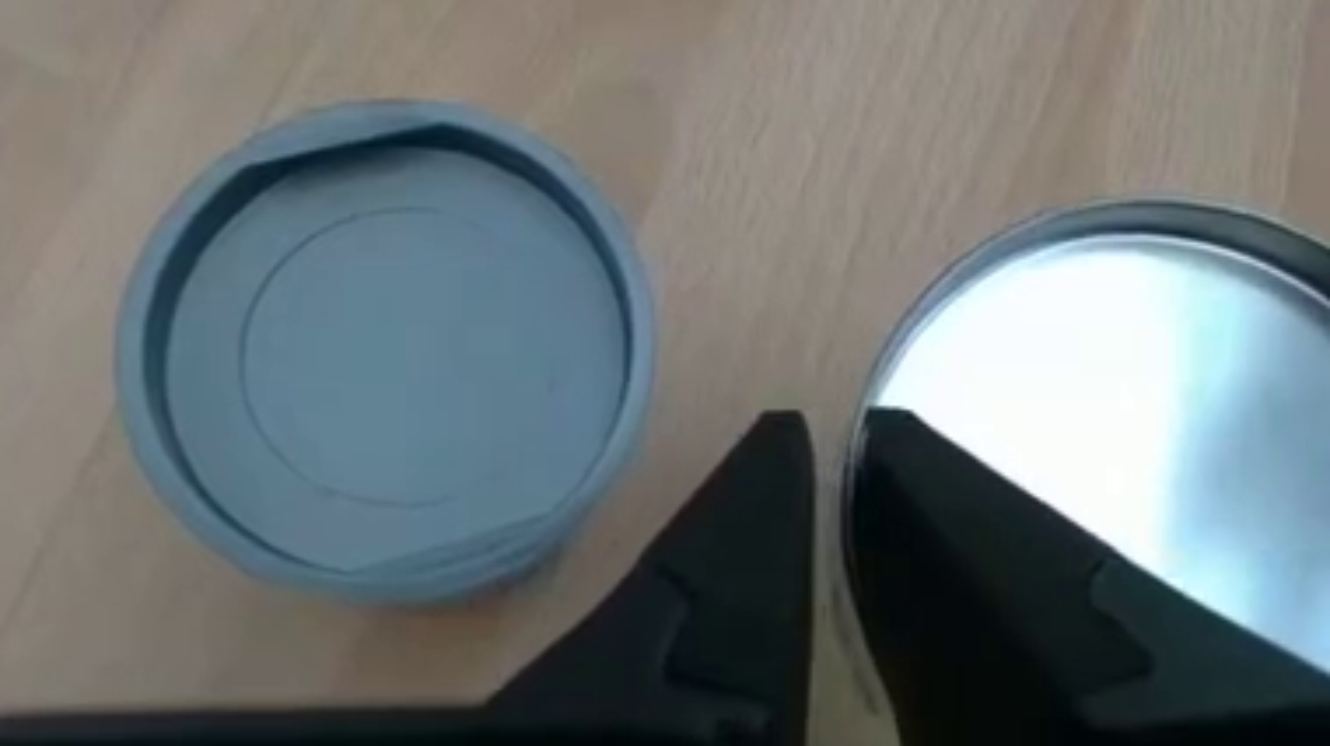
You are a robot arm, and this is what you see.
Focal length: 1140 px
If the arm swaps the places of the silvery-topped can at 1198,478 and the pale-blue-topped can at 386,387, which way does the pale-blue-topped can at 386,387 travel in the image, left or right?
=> right
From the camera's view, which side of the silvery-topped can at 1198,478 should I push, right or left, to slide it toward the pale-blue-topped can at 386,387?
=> right
